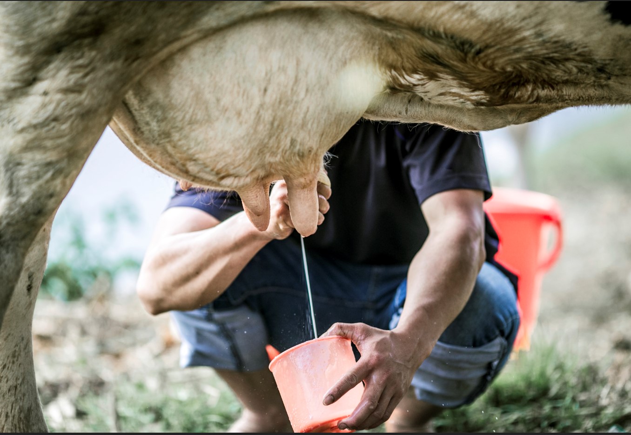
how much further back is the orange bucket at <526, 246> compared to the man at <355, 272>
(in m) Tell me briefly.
Close to 0.41 metres.
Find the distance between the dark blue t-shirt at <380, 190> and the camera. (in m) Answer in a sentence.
It's roughly 1.61 metres from the lens.
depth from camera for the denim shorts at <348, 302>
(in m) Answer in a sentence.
The depth is 1.63 metres.
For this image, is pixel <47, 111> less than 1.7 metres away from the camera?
Yes.
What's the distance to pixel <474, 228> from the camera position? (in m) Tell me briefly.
About 1.49 metres from the camera.
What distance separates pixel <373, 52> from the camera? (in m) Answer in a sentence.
That's 1.09 metres.
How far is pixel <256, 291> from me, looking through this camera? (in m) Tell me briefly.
Around 1.64 metres.
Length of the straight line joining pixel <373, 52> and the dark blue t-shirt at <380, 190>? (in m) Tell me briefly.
Somewhere around 0.53 metres.
